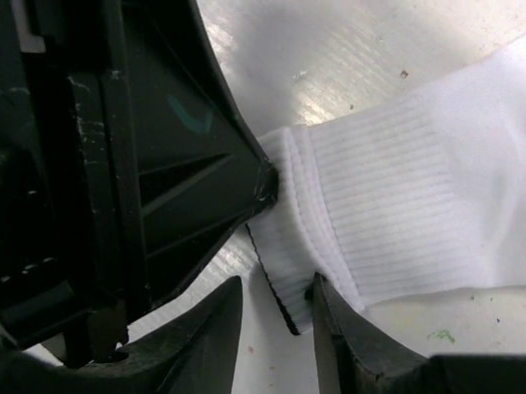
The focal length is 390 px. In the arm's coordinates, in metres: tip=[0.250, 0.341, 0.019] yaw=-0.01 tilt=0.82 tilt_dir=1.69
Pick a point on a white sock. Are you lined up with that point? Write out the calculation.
White sock: at (463, 184)
Where the gripper would land if lowered straight down: (279, 282)
Error right in the image ≈ 0.070 m
Error up in the image ≈ 0.039 m
Image right, in the arm's axes = (cos(yaw), sin(yaw)) = (cos(-0.01), sin(-0.01)) = (1.000, -0.010)
Image up, in the arm's axes = (-sin(yaw), cos(yaw)) = (0.010, 1.000)
Move = error right · image right + error up · image up = 0.070 · (1.000, -0.010) + 0.039 · (0.010, 1.000) = (0.070, 0.038) m
Goal = tip + move = (0.250, 0.341) + (0.070, 0.038) = (0.320, 0.379) m
Distance to move = √(0.070² + 0.038²) = 0.080 m
Lined up (within 0.02 m)? 0.080 ≥ 0.02, so no
